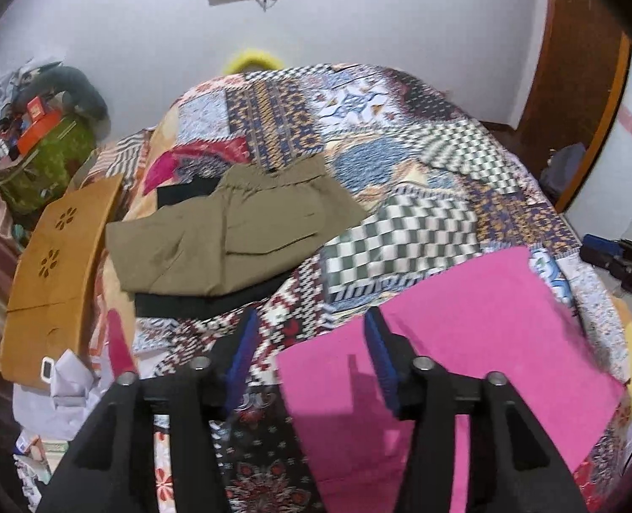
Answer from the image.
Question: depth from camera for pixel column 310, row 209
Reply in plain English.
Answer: The camera's distance to pixel column 310, row 209 comes out to 329mm.

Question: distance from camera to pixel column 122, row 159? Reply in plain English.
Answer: From the viewpoint of this photo, pixel column 122, row 159 is 588mm away.

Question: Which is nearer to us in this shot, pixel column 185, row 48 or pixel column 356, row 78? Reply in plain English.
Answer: From the camera's viewpoint, the closer of pixel column 185, row 48 and pixel column 356, row 78 is pixel column 356, row 78.

